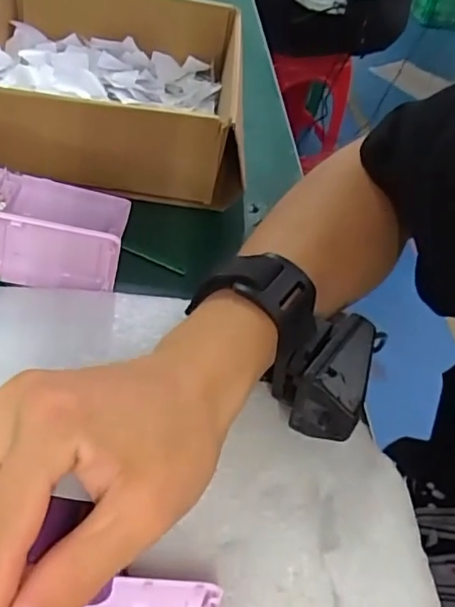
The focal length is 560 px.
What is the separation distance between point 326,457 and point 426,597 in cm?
6.5

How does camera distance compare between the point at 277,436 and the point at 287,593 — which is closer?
the point at 287,593

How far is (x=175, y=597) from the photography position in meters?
0.225

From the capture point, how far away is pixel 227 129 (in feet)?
1.132

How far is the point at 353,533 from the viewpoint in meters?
0.260

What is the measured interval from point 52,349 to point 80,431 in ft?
0.378

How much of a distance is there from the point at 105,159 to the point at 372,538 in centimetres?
26.5

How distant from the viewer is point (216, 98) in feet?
1.506

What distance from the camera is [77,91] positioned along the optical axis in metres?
0.421

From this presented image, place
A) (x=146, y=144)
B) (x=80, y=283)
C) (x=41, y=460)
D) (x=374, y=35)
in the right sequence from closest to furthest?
(x=41, y=460) < (x=80, y=283) < (x=146, y=144) < (x=374, y=35)

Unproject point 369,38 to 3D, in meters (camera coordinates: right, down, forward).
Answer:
(0.323, -0.609, 1.257)

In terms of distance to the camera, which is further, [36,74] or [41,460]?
[36,74]

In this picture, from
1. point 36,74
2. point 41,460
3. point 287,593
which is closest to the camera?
point 41,460

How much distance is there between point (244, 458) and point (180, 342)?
6.7cm

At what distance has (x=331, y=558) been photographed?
9.92 inches

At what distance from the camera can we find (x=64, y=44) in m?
0.460

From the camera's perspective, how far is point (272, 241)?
0.314m

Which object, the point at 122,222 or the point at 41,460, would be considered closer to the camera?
the point at 41,460

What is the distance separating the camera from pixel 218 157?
14.33 inches

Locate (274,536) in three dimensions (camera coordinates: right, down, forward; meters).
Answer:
(0.019, 0.099, 0.253)

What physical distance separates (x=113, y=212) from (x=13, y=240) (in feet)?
0.239

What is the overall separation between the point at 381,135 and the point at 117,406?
0.791 ft

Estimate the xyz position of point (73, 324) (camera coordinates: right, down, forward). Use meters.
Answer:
(-0.085, 0.011, 0.300)
